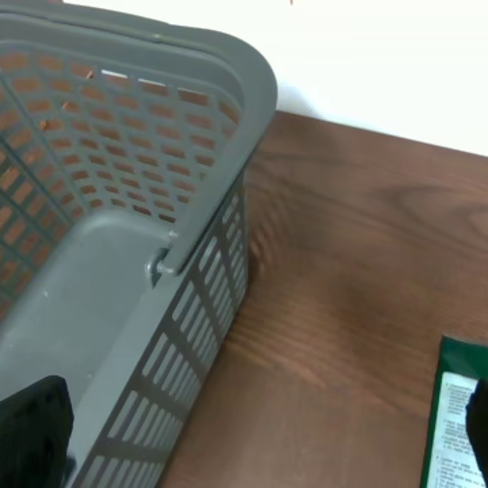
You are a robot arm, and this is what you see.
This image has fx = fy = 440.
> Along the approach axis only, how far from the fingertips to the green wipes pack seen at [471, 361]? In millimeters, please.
275 millimeters.
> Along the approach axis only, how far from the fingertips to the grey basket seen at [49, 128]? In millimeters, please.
377 millimeters.
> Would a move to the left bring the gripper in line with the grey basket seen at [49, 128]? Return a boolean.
True
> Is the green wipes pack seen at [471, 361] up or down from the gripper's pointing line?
Down.
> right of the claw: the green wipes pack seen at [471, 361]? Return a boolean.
True
